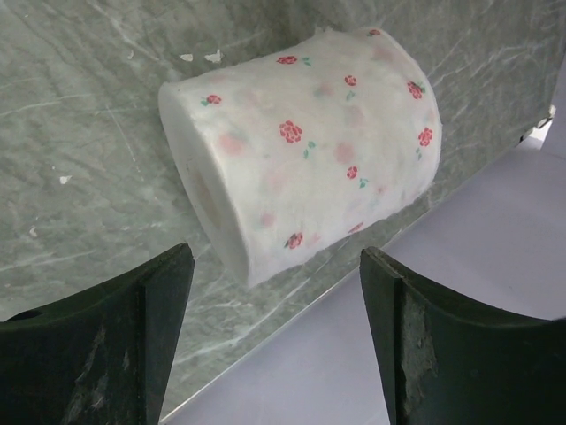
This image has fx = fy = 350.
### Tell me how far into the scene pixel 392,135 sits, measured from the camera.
It's about 0.159 m away.

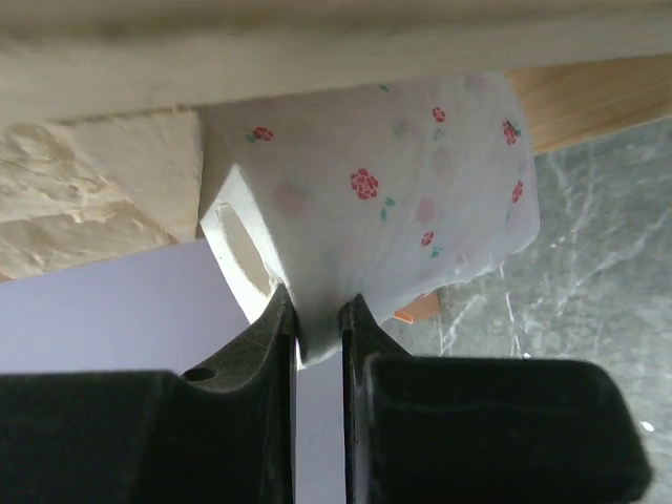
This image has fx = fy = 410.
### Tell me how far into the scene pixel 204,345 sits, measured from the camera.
It's about 0.807 m away.

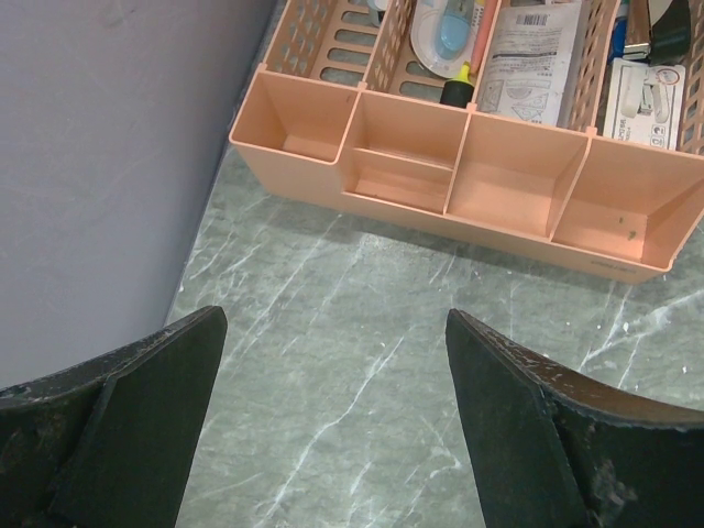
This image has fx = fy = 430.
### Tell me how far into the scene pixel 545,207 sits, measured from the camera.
It's about 0.333 m away.

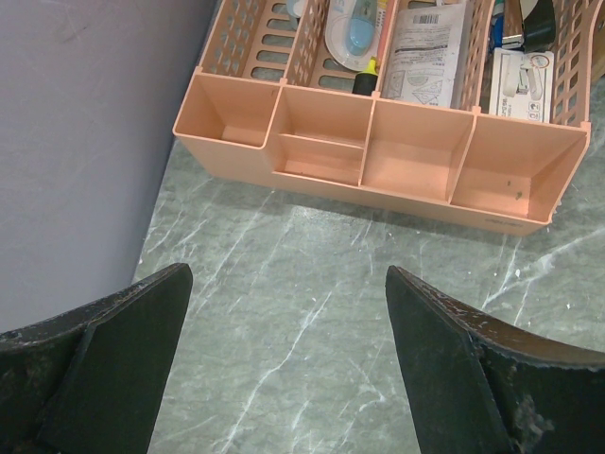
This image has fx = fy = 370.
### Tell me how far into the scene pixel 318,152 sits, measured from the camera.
It's about 0.355 m away.

